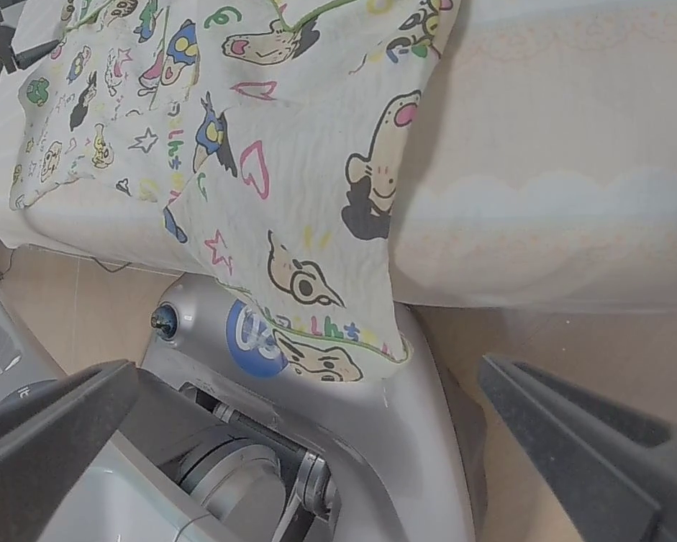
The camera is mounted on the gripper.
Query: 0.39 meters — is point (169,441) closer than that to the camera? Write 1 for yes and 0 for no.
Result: 1
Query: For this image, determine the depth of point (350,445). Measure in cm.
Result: 37.0 centimeters
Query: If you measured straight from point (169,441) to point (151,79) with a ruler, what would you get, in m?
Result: 0.283 meters
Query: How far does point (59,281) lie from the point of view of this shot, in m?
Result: 1.235 meters
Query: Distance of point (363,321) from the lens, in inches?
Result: 6.7 inches
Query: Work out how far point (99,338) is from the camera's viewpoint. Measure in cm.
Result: 103.8 centimeters
